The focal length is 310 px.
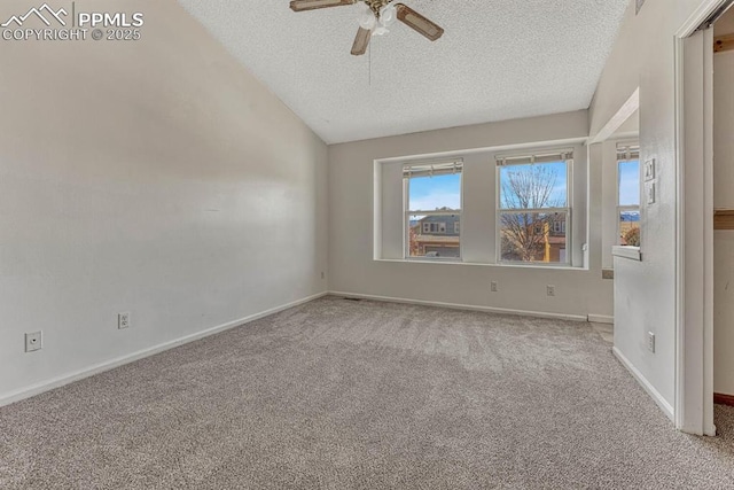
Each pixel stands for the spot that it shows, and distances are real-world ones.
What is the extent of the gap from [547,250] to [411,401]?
10.2 ft

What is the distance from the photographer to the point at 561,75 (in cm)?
314

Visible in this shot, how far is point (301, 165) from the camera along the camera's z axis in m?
4.52

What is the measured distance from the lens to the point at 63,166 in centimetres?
213

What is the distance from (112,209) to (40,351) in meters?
1.05

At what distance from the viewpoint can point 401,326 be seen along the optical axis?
3.49 metres

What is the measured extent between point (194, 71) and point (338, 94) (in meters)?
1.57

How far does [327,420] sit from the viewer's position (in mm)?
1711

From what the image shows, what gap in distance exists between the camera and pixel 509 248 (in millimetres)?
4203

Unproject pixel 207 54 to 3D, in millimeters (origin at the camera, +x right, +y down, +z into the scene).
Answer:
(-1617, -1924, 3131)

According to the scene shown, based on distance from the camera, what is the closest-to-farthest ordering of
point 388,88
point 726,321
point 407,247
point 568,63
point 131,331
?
point 726,321 < point 131,331 < point 568,63 < point 388,88 < point 407,247

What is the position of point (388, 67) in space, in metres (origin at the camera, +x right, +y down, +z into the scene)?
(0.23, -1.89, 3.29)

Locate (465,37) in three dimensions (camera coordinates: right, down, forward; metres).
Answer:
(0.90, -1.90, 2.84)

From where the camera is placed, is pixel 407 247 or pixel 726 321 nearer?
pixel 726 321

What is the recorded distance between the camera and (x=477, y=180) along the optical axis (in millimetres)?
4281

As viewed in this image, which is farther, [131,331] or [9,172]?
[131,331]

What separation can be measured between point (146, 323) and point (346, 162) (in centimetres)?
347

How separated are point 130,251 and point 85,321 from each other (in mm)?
580

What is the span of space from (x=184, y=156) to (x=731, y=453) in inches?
163

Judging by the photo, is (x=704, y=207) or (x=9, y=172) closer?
(x=704, y=207)

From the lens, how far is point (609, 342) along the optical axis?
2.94 meters

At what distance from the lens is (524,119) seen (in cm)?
388

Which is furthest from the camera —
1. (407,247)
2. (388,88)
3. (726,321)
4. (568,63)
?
(407,247)
